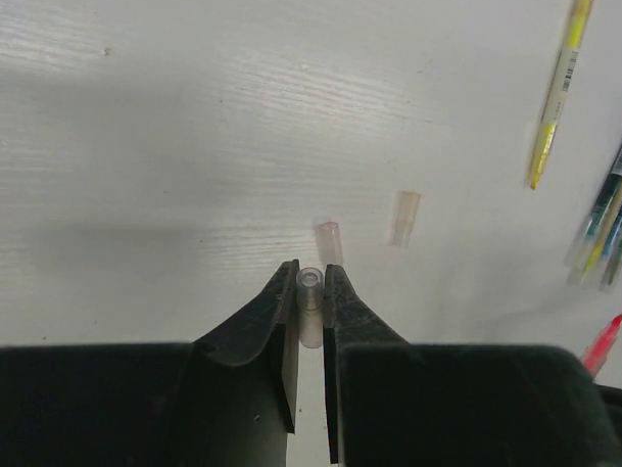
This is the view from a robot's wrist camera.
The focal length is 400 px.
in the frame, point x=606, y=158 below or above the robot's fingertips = above
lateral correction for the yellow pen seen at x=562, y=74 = right
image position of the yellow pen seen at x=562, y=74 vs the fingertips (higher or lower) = higher
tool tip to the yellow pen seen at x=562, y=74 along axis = 15.5 centimetres
